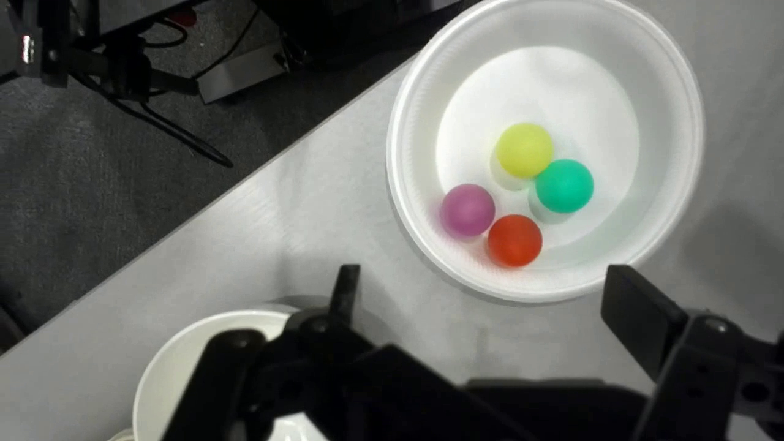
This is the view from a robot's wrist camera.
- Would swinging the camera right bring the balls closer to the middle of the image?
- Yes.
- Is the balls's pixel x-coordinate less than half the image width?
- No.
